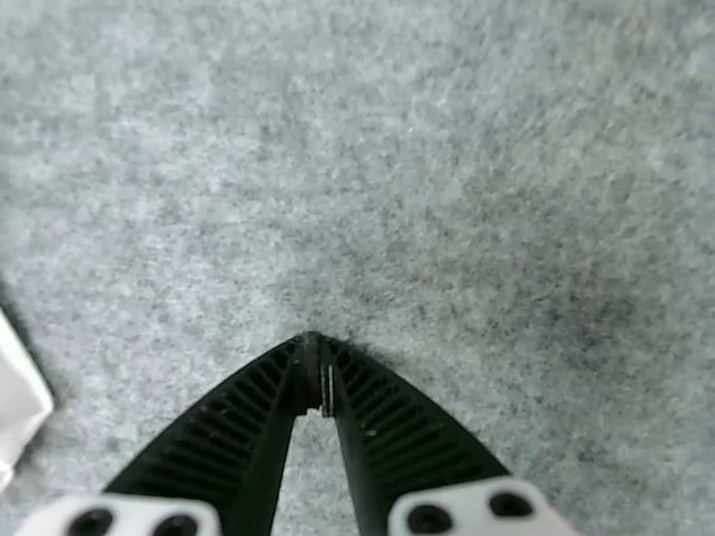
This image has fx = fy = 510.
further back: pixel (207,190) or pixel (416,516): Pixel (207,190).
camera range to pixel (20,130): 9.9 centimetres.
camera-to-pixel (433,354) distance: 11.6 centimetres.
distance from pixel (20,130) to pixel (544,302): 11.2 centimetres.
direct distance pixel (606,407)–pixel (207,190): 10.1 centimetres.
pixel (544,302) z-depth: 11.2 centimetres.
